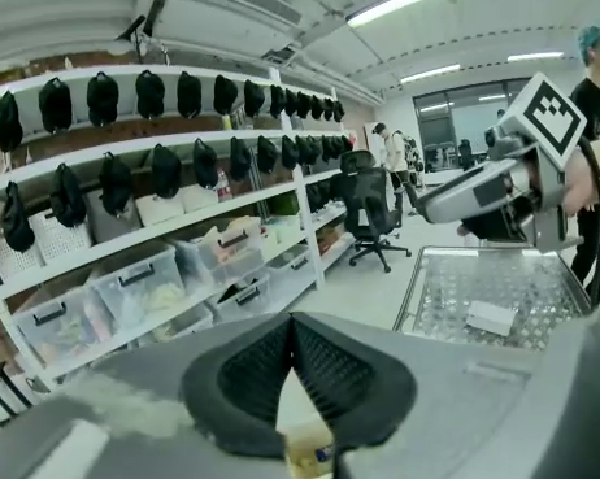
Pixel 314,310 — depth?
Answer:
Roughly 160.2 centimetres
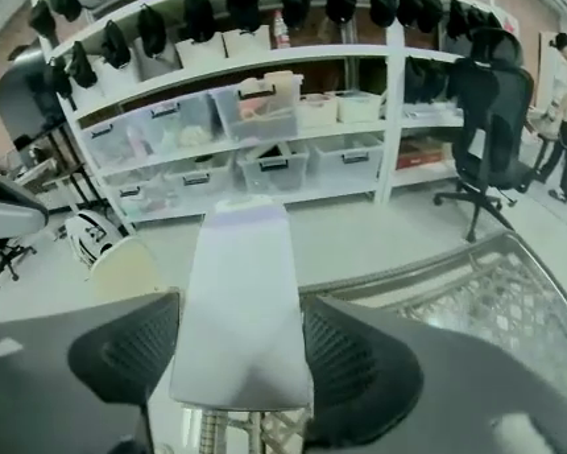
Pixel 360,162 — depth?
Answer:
Roughly 116.2 centimetres
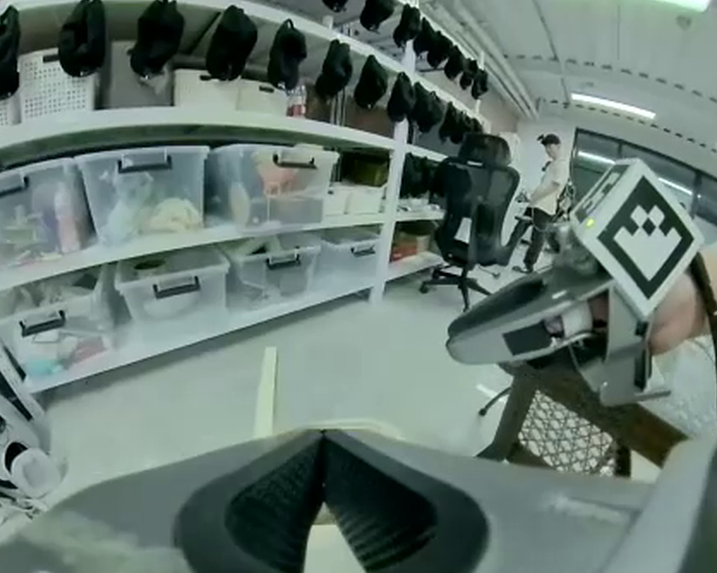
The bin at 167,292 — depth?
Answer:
Roughly 76.0 centimetres
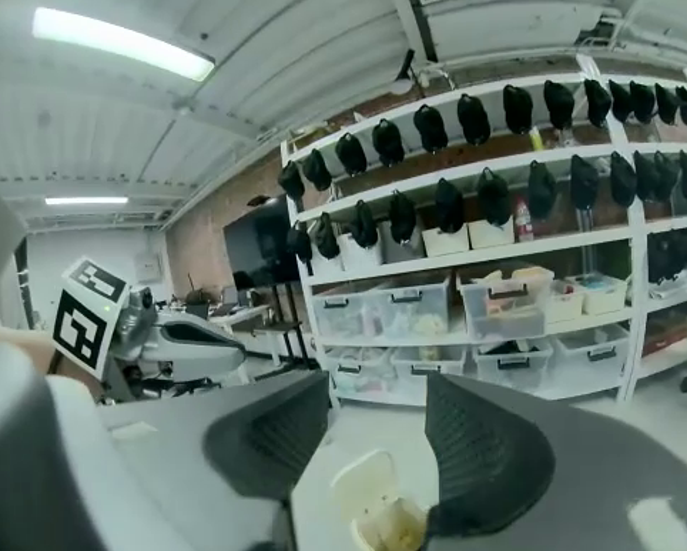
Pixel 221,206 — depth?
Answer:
Roughly 304.9 centimetres
